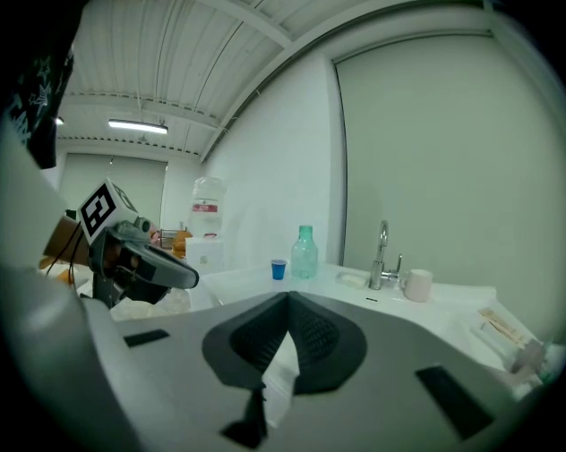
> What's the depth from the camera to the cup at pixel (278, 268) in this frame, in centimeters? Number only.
55.5
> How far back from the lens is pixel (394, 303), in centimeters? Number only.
32.4
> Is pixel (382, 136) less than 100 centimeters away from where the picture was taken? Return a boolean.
true
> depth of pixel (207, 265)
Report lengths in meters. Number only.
0.931
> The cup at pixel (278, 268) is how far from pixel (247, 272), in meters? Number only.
0.145
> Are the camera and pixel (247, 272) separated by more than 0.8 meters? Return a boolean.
false
